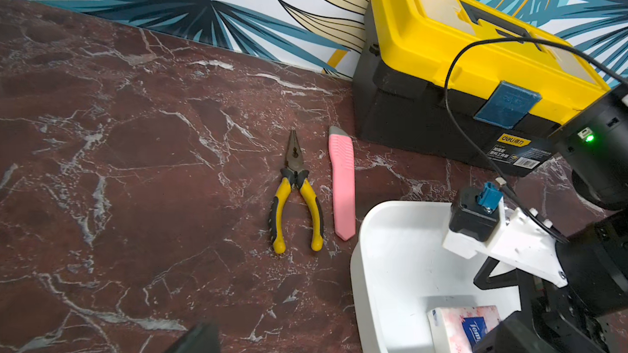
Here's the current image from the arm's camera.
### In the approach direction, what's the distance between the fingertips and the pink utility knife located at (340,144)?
Roughly 30.8 cm ahead of the tips.

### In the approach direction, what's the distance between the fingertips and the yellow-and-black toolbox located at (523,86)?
Roughly 31.2 cm ahead of the tips.

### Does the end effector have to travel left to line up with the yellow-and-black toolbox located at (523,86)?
no

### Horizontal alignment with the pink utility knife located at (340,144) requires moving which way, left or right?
Left.

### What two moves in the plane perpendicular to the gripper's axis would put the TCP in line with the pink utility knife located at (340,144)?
It's 2.1 cm left and 6.6 cm down in the gripper's frame.

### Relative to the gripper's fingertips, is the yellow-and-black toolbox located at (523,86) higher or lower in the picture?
The yellow-and-black toolbox located at (523,86) is higher in the picture.

